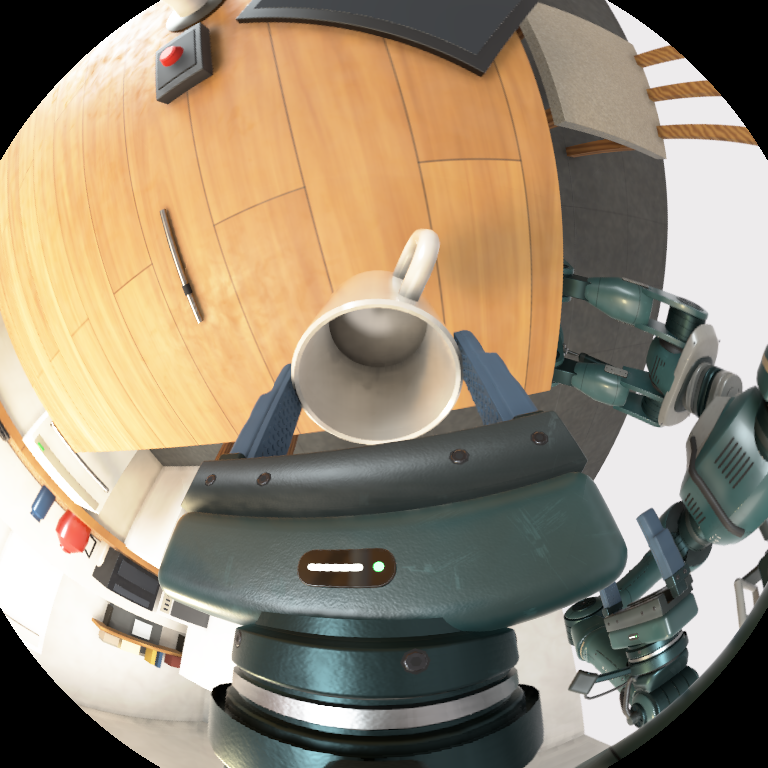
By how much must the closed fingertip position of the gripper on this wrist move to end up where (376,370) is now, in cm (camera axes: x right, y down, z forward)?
(-0.2, 0.2, 7.2)

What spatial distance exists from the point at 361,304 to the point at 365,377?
0.346 ft

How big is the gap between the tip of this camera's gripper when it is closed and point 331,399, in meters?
0.042

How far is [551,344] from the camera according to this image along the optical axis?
1.163 feet

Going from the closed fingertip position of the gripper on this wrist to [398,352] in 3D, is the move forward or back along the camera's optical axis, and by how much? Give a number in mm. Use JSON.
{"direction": "forward", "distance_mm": 69}

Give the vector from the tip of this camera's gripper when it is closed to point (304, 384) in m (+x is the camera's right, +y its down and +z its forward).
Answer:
(-0.040, 0.013, -0.008)

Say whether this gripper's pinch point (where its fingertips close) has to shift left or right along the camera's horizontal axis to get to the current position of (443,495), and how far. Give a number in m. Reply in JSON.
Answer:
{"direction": "right", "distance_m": 0.016}

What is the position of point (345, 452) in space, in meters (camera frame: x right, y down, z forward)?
(-0.010, 0.018, 0.067)

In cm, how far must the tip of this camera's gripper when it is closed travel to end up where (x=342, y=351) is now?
7.5

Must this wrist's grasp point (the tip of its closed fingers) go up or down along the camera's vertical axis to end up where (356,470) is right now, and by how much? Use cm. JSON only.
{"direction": "down", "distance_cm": 3.4}

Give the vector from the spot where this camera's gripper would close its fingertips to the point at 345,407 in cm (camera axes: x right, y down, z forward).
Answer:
(-2.1, 2.9, 2.3)

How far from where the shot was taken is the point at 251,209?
24.6cm

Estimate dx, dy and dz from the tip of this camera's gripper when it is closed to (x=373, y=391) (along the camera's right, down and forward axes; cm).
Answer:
(-0.4, 1.9, 4.8)

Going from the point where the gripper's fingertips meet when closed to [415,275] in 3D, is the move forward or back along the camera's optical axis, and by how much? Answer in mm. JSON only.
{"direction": "back", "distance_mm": 36}

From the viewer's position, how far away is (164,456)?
1.693 m

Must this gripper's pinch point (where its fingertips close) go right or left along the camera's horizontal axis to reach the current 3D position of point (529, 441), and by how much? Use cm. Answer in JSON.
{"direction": "right", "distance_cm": 3.9}

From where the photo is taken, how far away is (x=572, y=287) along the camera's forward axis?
54.9 cm

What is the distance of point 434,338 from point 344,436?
9.0 cm

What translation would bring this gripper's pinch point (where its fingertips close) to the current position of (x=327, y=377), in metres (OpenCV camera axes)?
(-0.034, 0.009, 0.028)

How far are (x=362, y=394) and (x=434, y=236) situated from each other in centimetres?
12.0
